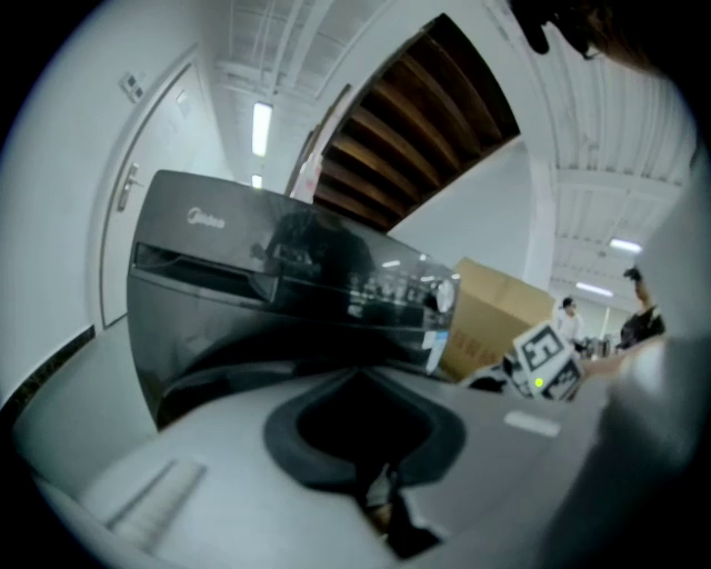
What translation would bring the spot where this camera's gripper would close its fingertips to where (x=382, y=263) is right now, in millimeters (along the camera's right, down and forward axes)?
(28, -83, 123)

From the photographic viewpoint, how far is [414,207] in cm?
184.0

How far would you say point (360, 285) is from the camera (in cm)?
22.1

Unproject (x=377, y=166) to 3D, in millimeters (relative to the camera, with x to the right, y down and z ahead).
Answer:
(186, -1110, 1362)

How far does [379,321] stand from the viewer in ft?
0.80

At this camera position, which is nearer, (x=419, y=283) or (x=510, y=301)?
(x=419, y=283)

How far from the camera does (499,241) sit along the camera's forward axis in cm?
118.1

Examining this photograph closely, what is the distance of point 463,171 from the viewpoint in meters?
1.33

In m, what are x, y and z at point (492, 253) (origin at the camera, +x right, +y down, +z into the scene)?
(1.195, -0.274, 1.228)

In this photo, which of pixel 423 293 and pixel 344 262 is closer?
pixel 344 262

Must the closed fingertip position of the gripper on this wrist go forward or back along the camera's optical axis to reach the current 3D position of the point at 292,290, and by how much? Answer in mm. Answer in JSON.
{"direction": "forward", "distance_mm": 75}

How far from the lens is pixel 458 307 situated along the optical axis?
77.1cm

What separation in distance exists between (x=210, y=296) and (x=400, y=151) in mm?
1670

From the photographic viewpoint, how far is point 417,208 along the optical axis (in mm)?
1824

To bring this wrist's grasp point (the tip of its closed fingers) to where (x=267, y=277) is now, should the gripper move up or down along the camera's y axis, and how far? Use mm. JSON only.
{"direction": "up", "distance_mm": 62}

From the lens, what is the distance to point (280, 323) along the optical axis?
183mm

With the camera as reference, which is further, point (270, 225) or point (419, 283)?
point (419, 283)

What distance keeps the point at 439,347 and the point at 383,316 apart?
209 millimetres

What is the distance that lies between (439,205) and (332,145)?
129.7 cm

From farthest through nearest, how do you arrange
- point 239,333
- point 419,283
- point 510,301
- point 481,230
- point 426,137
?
point 481,230 > point 426,137 > point 510,301 > point 419,283 > point 239,333

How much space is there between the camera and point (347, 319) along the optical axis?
0.22 metres

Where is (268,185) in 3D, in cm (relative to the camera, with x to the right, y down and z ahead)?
(-217.6, -245.4, 346.0)

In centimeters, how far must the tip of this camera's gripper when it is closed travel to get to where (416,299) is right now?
19.3

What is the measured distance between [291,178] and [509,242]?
7.301ft

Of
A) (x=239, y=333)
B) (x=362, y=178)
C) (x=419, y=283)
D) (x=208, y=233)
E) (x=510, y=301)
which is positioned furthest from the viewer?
(x=362, y=178)

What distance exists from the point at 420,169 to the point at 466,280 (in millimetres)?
1240

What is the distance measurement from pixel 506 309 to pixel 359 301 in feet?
2.44
